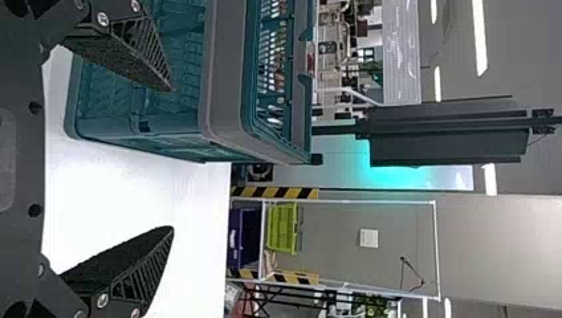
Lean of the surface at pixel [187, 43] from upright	3 deg
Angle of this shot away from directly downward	73 deg
